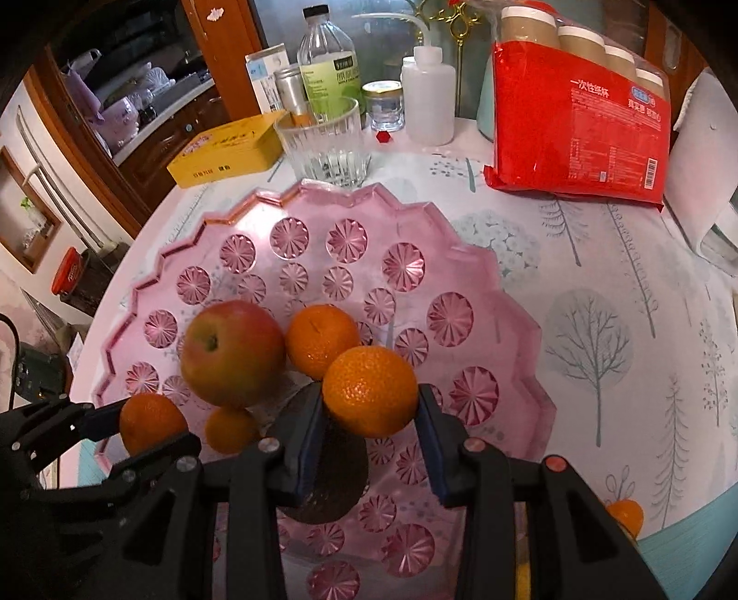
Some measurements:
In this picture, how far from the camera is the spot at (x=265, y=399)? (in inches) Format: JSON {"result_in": 6.3}
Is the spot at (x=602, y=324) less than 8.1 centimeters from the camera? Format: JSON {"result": false}
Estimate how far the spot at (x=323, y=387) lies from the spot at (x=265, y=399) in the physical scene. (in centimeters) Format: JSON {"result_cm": 6.9}
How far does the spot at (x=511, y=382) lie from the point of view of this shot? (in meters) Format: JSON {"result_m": 0.112}
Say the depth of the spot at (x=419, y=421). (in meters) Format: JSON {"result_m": 0.104}
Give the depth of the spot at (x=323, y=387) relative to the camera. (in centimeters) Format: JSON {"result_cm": 11.2}
